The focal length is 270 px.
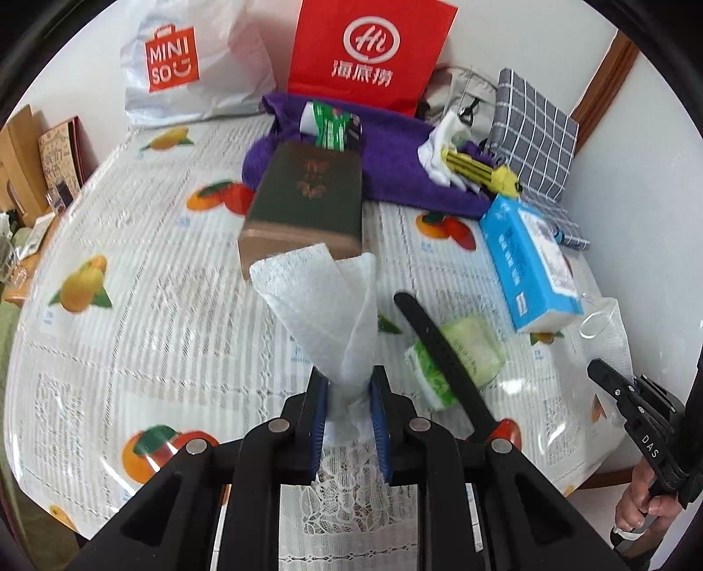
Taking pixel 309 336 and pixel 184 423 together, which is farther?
pixel 184 423

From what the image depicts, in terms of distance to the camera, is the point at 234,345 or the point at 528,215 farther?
the point at 528,215

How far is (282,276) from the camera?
0.376 feet

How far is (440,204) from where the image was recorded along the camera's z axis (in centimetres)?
28.6

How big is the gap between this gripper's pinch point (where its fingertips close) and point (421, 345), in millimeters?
81

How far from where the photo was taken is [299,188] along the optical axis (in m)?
0.177

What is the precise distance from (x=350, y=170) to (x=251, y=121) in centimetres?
25.3

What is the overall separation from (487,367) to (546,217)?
1.166ft

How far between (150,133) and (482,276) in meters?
0.511

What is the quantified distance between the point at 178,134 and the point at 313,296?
373 millimetres

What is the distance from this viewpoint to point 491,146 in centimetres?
35.3

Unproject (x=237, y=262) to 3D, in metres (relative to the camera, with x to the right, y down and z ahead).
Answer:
(-0.091, -0.035, 0.210)

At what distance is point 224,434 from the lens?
0.486 feet

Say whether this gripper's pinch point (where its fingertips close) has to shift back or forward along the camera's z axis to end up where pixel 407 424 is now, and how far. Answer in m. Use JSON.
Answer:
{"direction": "back", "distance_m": 0.056}

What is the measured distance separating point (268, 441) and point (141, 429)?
0.471 ft

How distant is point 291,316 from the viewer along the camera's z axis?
113 mm

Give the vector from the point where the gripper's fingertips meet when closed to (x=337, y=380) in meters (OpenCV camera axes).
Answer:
(-0.004, -0.003, -0.020)

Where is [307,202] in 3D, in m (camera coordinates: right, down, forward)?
(-0.027, -0.069, 0.172)

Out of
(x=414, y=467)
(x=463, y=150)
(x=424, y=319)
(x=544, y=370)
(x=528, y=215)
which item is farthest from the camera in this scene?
(x=463, y=150)

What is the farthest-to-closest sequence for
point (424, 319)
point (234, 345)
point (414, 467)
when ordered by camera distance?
1. point (424, 319)
2. point (234, 345)
3. point (414, 467)

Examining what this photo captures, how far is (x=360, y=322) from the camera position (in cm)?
11.4

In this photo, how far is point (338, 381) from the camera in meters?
0.111

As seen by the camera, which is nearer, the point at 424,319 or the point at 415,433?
the point at 415,433

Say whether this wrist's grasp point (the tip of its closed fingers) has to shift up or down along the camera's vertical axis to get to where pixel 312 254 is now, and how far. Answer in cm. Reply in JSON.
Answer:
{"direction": "up", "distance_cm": 5.7}

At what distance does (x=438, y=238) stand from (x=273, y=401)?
23.3 cm

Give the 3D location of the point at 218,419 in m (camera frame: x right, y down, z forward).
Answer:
(-0.085, 0.075, 0.151)

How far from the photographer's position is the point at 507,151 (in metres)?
0.355
